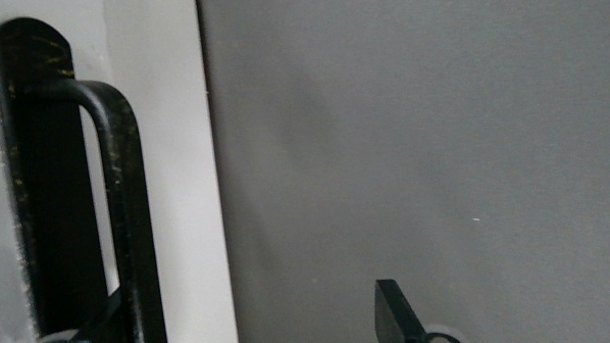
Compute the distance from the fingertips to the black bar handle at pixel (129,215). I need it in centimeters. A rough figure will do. Something like 8 centimetres.
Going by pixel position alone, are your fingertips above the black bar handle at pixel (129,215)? No.
